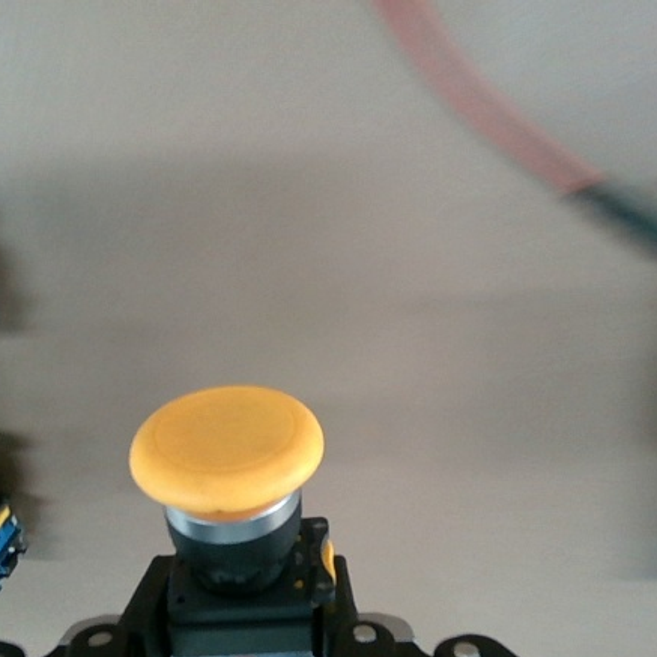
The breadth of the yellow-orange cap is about 3.8 cm.
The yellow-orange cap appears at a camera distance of 11.3 cm.
